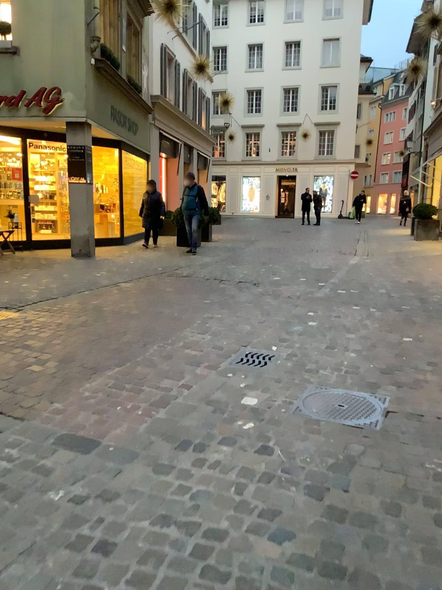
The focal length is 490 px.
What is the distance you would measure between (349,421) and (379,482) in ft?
2.02

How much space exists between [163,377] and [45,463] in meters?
1.22

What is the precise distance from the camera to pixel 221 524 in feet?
6.24

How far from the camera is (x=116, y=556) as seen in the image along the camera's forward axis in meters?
1.73

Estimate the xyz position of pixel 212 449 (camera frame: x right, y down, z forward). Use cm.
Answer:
(-4, 78, 249)

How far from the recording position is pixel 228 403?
3.06 meters

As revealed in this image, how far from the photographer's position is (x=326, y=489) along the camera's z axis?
214 centimetres

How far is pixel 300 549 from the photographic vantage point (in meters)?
1.77

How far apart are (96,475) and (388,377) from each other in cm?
215

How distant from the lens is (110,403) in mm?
3007

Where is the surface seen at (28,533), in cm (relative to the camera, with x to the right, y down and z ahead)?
(-72, 90, 186)

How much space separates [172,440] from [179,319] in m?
2.41

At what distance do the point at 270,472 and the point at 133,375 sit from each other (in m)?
1.49

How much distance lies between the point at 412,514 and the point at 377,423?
816mm

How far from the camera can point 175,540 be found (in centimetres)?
181

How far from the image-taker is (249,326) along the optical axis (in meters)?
4.78

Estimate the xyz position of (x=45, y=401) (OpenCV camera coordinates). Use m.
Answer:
(-1.07, 0.65, 3.02)

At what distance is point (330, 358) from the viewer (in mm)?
3910
